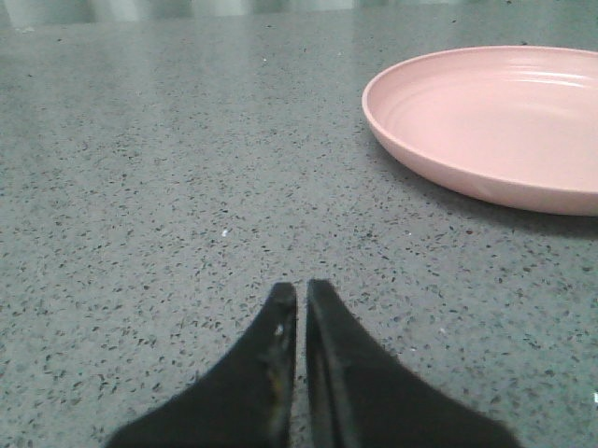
(1) how far is it the pink plate seen at [495, 122] to pixel [104, 172]
Report lengths in cm.
Solution: 24.8
(2) More than 60 centimeters between the camera and the pink plate seen at [495, 122]?
Solution: No
(3) Find the depth of pixel [154, 185]. Report lengths in cm.
Solution: 26.4
(4) How far would I have to move to get from pixel [49, 58] to pixel [2, 262] in a straight line? Report lengths in cm.
Solution: 36.3
(5) Camera distance of pixel [49, 58]? Report lengths in cm.
Solution: 49.7
(6) What's the camera depth reading for pixel [291, 366]? Report lengths in cm.
Solution: 7.3
(7) Range to pixel [501, 162]? Report lengths in cm.
Solution: 25.8
